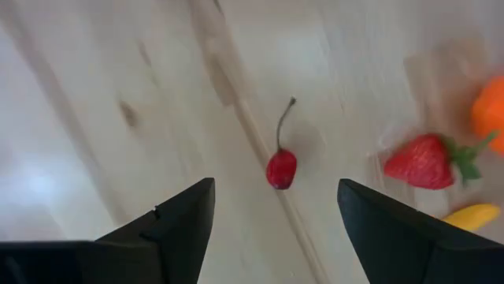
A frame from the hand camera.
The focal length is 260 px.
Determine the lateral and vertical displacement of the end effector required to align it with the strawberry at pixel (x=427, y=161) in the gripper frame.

8.3 cm right / 0.0 cm up

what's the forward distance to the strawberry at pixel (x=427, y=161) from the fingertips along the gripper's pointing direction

2.9 cm

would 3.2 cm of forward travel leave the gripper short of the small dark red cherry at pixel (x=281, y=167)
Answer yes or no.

Yes

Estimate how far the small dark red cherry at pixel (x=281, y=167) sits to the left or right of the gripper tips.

0.7 cm right

